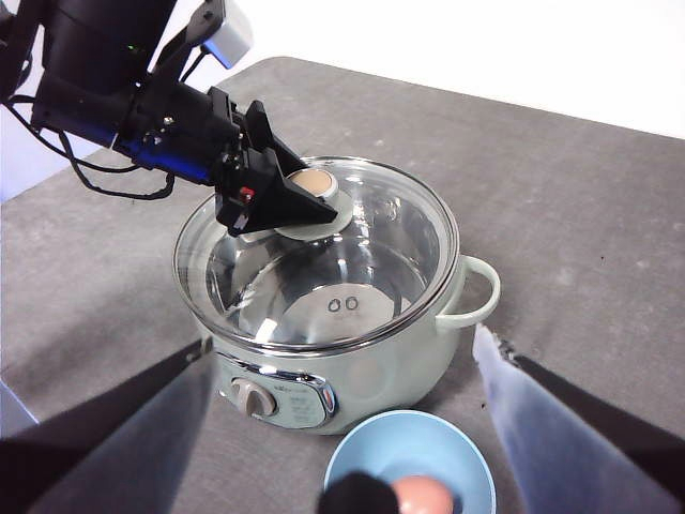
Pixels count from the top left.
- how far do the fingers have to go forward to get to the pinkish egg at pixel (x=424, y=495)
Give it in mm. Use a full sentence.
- Depth-wise, along the approach, the pinkish egg at pixel (x=424, y=495) lies in front of the fingers by 150 mm.
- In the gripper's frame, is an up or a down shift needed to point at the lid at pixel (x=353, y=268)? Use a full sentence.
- In the gripper frame, pointing straight at the lid at pixel (x=353, y=268) requires the gripper to move down.
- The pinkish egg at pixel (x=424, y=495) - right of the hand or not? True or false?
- True
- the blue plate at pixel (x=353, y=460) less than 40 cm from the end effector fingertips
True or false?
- True
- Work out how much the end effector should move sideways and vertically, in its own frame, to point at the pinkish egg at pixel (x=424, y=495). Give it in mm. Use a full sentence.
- Aligning the claw with the pinkish egg at pixel (x=424, y=495) in the tool frame takes 54 mm to the right and 218 mm down.
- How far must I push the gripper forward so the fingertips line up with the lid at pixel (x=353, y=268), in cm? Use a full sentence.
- Projected onto the approach axis, the distance from the fingertips to the lid at pixel (x=353, y=268) comes to 35.8 cm.
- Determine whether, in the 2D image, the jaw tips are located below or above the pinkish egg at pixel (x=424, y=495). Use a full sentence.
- The jaw tips appear above the pinkish egg at pixel (x=424, y=495) in the 2D image.
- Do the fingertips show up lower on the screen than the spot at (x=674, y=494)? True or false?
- False.
